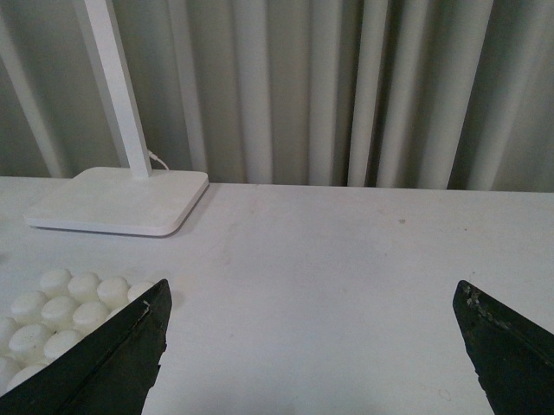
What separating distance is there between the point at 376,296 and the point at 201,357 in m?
0.17

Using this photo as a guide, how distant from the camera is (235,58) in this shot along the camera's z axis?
499mm

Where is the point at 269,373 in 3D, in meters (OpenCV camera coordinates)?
(-0.006, 0.124, 0.261)

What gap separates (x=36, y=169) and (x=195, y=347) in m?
0.54

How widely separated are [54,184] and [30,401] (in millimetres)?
586

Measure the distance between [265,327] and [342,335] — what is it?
6.6cm

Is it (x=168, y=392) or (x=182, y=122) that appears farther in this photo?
(x=182, y=122)

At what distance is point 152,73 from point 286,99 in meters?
0.21

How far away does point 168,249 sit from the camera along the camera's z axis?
0.40 metres

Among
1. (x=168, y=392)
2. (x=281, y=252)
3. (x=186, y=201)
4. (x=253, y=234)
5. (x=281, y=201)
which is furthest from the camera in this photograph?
(x=281, y=201)

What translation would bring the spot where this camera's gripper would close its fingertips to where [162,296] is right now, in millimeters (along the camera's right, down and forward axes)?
(-39, 1, -8)

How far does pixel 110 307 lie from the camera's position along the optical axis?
0.985 ft

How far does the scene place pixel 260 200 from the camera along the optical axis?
1.634 ft

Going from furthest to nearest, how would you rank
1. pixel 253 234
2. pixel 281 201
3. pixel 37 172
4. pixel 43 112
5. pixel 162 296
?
pixel 37 172 > pixel 43 112 > pixel 281 201 > pixel 253 234 > pixel 162 296

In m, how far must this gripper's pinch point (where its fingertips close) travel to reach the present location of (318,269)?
0.27

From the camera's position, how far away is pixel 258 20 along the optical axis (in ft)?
1.48

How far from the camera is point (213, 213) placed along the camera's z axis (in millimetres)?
466

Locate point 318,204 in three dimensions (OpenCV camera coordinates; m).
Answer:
(0.057, -0.010, 0.488)

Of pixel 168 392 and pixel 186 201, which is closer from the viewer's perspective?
pixel 168 392

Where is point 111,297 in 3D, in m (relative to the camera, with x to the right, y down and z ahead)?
(-0.146, 0.076, 0.301)

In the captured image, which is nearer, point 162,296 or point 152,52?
point 162,296

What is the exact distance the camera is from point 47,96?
0.56 metres

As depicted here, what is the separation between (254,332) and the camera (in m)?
0.29

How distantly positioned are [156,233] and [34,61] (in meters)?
0.37

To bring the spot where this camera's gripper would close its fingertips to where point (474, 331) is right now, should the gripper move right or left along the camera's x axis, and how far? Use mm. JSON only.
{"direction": "right", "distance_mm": 44}

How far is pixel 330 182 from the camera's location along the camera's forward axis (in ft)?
1.85

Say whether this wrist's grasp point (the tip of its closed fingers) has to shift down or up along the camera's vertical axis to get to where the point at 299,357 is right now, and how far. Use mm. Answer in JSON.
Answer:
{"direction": "down", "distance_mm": 94}
